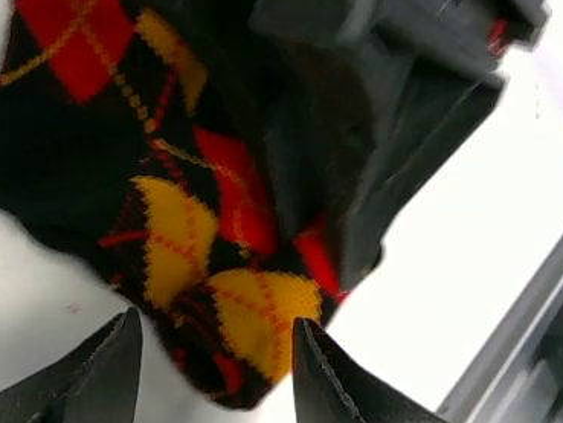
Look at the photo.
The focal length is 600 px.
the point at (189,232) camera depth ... 177 mm.
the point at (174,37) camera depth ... 191 mm.
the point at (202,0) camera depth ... 128 mm.
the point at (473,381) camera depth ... 283 mm.
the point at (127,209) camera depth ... 161 mm.
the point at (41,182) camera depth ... 157 mm.
